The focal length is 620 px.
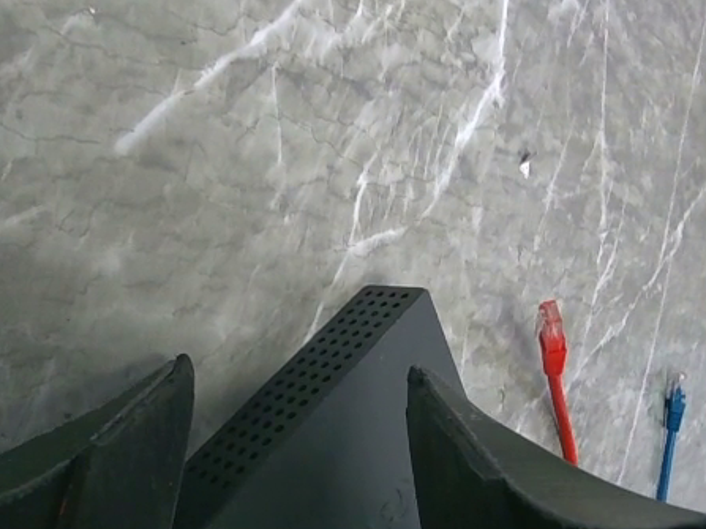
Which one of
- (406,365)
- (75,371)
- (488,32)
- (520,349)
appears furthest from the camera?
(520,349)

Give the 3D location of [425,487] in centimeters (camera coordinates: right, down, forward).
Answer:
(1.4, 4.4, 12.1)

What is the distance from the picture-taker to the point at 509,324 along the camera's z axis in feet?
0.920

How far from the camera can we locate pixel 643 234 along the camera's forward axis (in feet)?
1.327

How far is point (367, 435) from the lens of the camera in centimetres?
17.4

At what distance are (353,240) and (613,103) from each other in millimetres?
230

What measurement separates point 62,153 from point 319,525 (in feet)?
0.368

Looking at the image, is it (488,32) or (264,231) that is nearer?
(264,231)

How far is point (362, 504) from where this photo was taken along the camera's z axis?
17.4 cm

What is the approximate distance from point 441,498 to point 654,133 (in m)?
0.375

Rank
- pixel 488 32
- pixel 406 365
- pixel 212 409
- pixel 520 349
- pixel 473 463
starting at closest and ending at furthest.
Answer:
pixel 473 463, pixel 212 409, pixel 406 365, pixel 488 32, pixel 520 349

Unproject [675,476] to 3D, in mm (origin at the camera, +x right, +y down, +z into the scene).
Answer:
(247, 163, 474)

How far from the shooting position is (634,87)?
15.11 inches

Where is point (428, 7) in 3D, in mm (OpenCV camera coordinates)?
(27, -94, 232)

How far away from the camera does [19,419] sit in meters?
0.128

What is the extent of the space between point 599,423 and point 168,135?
0.307 meters

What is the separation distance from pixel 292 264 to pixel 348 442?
55 millimetres

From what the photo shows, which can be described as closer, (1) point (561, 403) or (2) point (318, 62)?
(2) point (318, 62)

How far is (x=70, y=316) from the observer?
136mm

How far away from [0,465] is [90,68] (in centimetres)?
9.4

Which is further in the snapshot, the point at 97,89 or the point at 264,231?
the point at 264,231

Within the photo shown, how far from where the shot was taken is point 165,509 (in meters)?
0.120

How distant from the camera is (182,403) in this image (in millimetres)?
135
